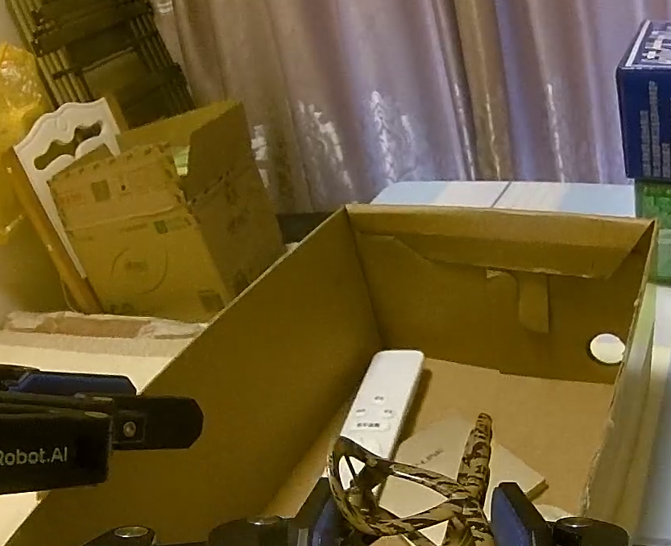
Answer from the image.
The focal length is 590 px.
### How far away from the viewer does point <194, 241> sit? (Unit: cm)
115.7 centimetres

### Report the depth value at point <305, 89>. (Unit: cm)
170.1 centimetres

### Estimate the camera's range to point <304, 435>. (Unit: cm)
39.8 centimetres

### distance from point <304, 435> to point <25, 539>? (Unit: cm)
21.1 centimetres

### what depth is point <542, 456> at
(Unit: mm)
341 millimetres

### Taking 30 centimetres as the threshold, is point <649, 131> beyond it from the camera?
yes

